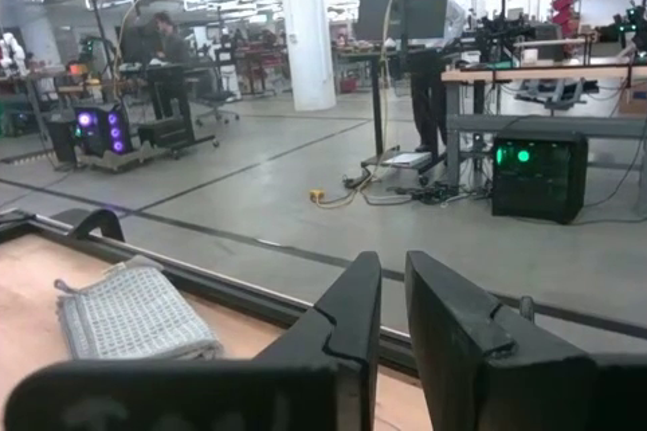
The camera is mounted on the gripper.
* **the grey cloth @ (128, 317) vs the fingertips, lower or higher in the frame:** lower
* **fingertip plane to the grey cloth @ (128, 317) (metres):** 0.234
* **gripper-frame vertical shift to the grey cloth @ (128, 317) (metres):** 0.191 down
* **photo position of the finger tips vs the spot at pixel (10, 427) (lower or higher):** higher
